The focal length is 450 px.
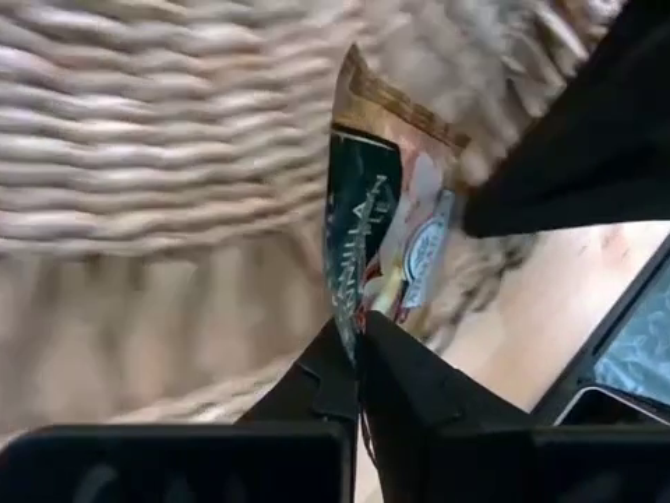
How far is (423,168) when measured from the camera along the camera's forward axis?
113mm

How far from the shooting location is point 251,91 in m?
0.09

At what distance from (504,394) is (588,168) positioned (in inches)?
4.14

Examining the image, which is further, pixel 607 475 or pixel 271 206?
pixel 271 206

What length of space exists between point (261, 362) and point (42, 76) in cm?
6.6

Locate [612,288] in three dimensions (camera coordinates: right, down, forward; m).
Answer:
(0.131, 0.018, 0.215)

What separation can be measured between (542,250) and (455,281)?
2.02 inches

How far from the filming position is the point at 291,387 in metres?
0.07

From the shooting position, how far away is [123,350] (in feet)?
0.27

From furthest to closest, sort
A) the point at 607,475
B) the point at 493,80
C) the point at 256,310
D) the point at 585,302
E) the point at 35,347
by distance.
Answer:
the point at 585,302 > the point at 493,80 > the point at 256,310 > the point at 35,347 > the point at 607,475

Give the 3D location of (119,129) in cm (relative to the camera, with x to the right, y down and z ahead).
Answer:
(-3.6, -2.0, 7.5)

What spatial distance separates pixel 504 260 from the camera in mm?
156

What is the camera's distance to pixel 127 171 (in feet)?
0.25

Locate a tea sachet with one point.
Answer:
(384, 239)

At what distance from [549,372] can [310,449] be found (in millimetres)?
193

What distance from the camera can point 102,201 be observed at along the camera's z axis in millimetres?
76

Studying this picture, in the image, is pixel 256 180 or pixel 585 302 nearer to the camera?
pixel 256 180

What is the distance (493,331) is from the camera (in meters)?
0.16
